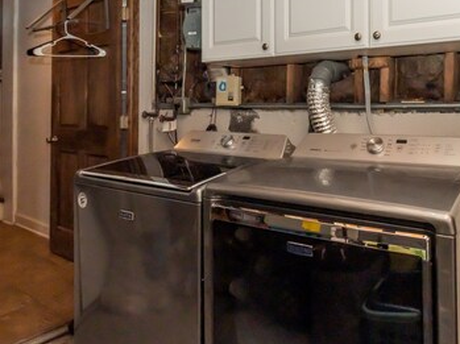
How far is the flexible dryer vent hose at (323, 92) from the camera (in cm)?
182.8
